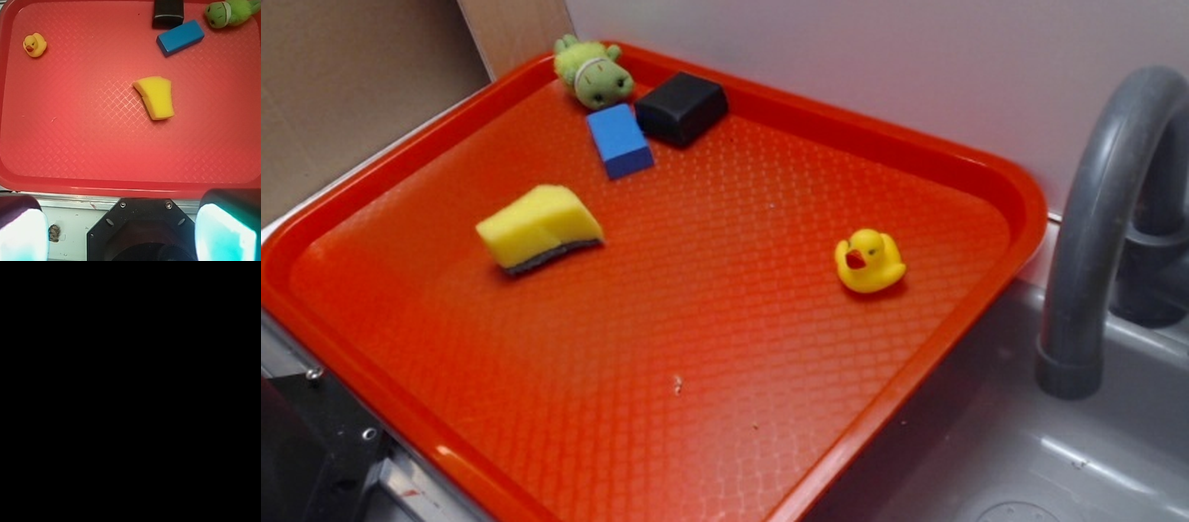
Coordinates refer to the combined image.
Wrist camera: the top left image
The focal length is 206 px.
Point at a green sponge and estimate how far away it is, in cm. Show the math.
Position in the image: (233, 11)
Edges: (209, 24), (248, 0)
Size in pixels = √((248 - 209)² + (24 - 0)²) = 46 px
Physical size ≈ 6.3 cm
Depth = focal length · physical size / size in pixels = 206 · 6.3 / 46 = 28.2 cm
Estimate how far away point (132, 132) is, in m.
0.282
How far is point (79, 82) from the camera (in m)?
0.292
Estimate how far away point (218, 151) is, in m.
0.275
